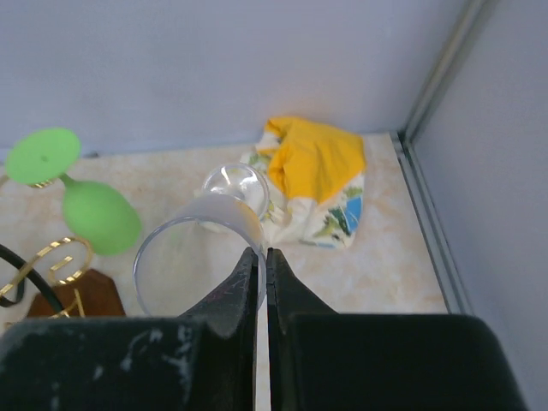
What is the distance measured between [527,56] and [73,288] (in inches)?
27.52

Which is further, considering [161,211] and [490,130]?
[161,211]

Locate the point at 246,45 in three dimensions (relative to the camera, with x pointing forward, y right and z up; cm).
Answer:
(50.9, -4.2, 24.8)

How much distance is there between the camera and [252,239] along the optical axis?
0.463 feet

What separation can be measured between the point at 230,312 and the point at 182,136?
2.089 ft

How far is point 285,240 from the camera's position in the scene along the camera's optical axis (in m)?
0.53

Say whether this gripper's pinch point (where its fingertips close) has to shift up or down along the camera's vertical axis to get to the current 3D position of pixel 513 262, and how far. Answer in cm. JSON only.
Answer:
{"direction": "down", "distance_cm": 5.3}

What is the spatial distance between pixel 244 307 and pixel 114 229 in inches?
15.90

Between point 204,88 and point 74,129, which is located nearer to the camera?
point 204,88

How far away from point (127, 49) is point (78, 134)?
0.777 ft

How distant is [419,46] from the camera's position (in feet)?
1.76

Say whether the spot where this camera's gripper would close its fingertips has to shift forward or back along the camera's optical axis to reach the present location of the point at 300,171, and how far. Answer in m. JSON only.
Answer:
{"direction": "forward", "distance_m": 0.365}

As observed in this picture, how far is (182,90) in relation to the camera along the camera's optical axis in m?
0.57

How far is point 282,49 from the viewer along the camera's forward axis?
1.706 feet

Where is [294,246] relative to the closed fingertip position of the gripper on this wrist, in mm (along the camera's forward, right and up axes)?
(415, 38, -43)

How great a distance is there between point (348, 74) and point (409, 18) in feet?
0.39

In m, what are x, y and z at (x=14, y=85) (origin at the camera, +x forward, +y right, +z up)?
(0.535, -0.419, 0.199)

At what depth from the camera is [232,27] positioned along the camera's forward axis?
48.2 centimetres

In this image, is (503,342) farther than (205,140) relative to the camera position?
No

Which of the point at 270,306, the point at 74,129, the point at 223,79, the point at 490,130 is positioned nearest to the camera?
the point at 270,306

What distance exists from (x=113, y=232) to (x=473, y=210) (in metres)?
0.53

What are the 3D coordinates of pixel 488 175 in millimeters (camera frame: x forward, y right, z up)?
(482, 311, 48)

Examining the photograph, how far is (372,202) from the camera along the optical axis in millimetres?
603

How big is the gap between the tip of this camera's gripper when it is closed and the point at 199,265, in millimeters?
47

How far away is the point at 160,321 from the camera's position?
34 mm

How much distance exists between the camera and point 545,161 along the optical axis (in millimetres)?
387

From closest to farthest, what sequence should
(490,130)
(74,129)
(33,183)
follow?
1. (33,183)
2. (490,130)
3. (74,129)
